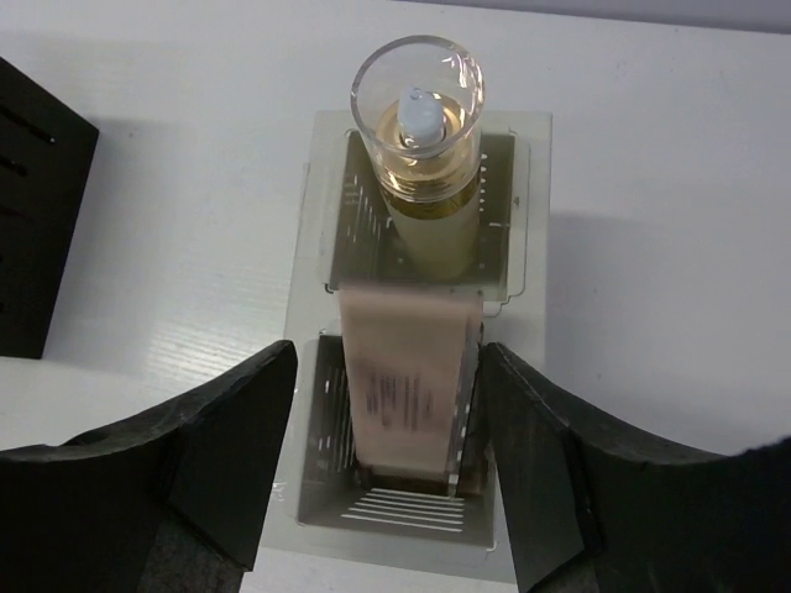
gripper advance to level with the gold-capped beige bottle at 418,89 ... 7 cm.
